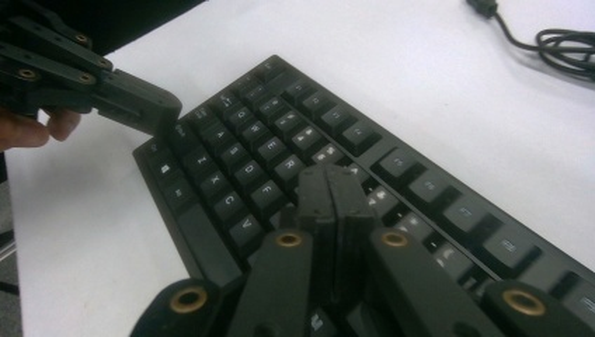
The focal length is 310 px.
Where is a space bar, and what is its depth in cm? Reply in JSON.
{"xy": [218, 264], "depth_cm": 14.6}
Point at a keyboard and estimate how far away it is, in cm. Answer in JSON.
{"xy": [274, 127], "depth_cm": 18.8}
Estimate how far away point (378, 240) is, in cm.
6.7
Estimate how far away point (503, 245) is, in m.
0.119
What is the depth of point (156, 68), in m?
0.299
